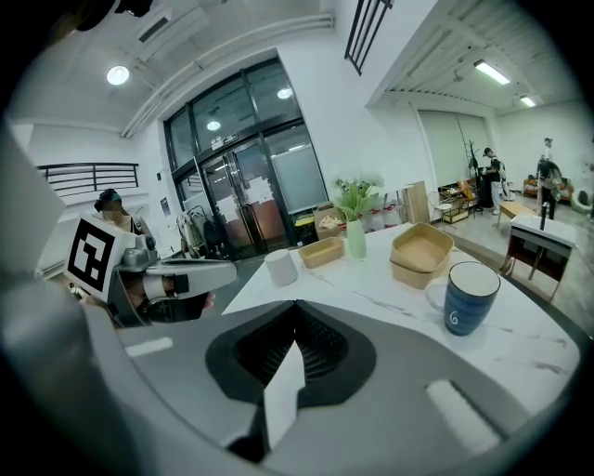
Question: Which has the lower depth value, the vase near (x=357, y=239) or pixel (x=418, y=200)?
Answer: the vase near (x=357, y=239)

Question: Under 10 cm from the camera, the table near (x=371, y=284)?
Answer: no

Question: From the camera, how far is pixel (x=358, y=137)?
Answer: 217 cm

Question: Estimate the distance between the camera and pixel (x=405, y=263).
Answer: 25 cm

Question: Camera-to-pixel (x=262, y=207) range?
Answer: 297 cm

Question: Camera-to-pixel (x=258, y=147) range?
Answer: 265 cm

Question: distance camera pixel (x=323, y=117)
Answer: 216 cm

Question: Compute the depth of pixel (x=366, y=287) in camera coordinates.
Answer: 30 cm

